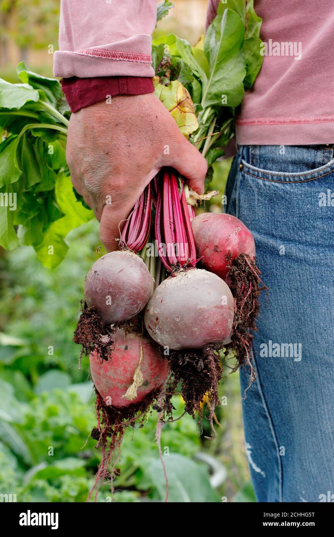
From the camera's viewpoint, the closer of the rolled-up sleeve cuff @ column 102, row 89 and the point at column 25, row 144 is the rolled-up sleeve cuff @ column 102, row 89.
The round beetroot root @ column 189, row 310 sits 669 mm from the camera.
Along the camera's viewing axis, the point at column 29, row 121 is 838 mm out.
The vector from the point at column 25, row 144 to the bunch of beetroot @ column 166, row 311 has a length of 299 mm.
